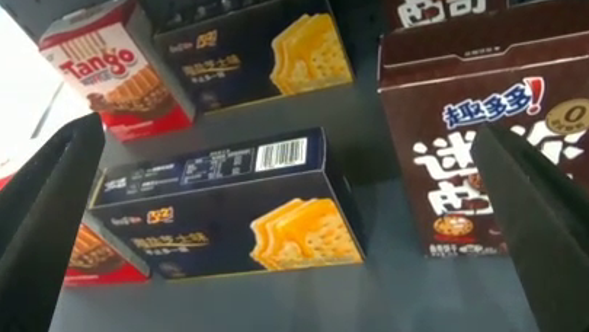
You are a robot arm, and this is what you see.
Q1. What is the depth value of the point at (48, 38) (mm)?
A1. about 430 mm

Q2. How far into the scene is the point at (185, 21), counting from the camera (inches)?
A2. about 16.9 in

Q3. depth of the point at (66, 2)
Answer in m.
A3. about 0.445 m

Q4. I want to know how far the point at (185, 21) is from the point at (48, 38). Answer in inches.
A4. about 5.2 in

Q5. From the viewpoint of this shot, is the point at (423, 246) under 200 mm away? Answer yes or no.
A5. no

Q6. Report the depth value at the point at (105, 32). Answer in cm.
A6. about 40.9 cm

